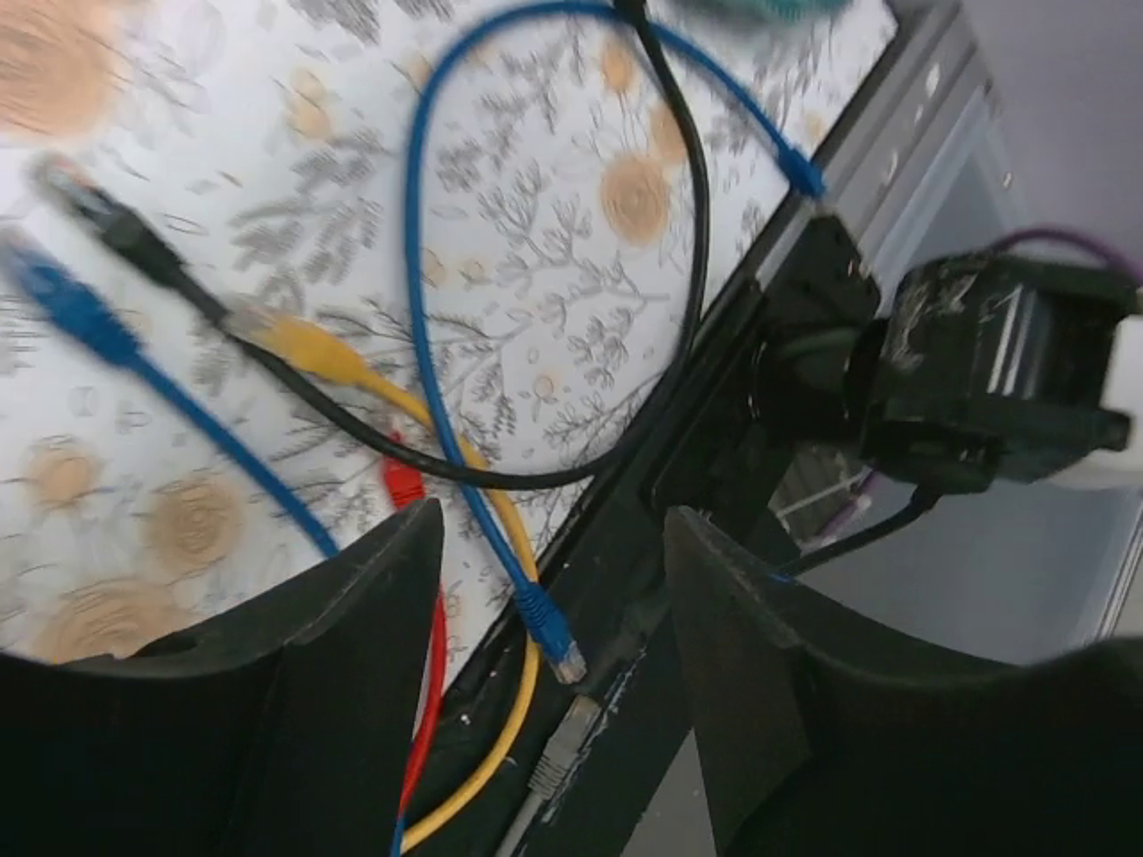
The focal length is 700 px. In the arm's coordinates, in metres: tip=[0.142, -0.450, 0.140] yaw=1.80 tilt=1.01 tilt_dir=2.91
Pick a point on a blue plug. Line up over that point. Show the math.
Blue plug: at (558, 647)
Where the gripper would land: (357, 481)
Offset right in the picture ≈ 0.076 m
Offset up in the picture ≈ -0.068 m
Picture right, in the arm's axes = (cos(yaw), sin(yaw)) = (cos(1.80), sin(1.80)) = (-0.227, 0.974)
Picture up, in the arm's axes = (-sin(yaw), cos(yaw)) = (-0.974, -0.227)
Move = offset right * picture right + offset up * picture up = 0.076 * (-0.227, 0.974) + (-0.068) * (-0.974, -0.227) = (0.049, 0.089) m
Goal = tip + move = (0.142, -0.450) + (0.049, 0.089) = (0.191, -0.361) m
Length of the move = sqrt(0.049^2 + 0.089^2) = 0.102 m
Lined up to begin with (within 0.02 m)? 0.102 >= 0.02, so no
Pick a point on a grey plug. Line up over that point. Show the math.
Grey plug: at (568, 741)
Where the gripper would land: (357, 481)
Offset right in the picture ≈ 0.093 m
Offset up in the picture ≈ -0.117 m
Picture right, in the arm's axes = (cos(yaw), sin(yaw)) = (cos(1.80), sin(1.80)) = (-0.227, 0.974)
Picture up, in the arm's axes = (-sin(yaw), cos(yaw)) = (-0.974, -0.227)
Move = offset right * picture right + offset up * picture up = 0.093 * (-0.227, 0.974) + (-0.117) * (-0.974, -0.227) = (0.093, 0.117) m
Goal = tip + move = (0.142, -0.450) + (0.093, 0.117) = (0.235, -0.333) m
Length of the move = sqrt(0.093^2 + 0.117^2) = 0.149 m
Lined up to begin with (within 0.02 m)? 0.149 >= 0.02, so no
